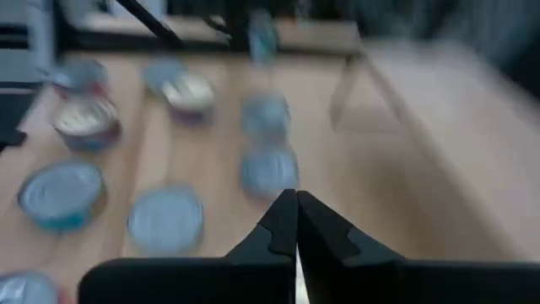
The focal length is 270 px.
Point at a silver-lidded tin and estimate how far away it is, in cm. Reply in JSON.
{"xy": [167, 214], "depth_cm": 32.6}
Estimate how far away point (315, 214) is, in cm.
8.3
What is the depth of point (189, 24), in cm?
73.7
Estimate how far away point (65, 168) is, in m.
0.34
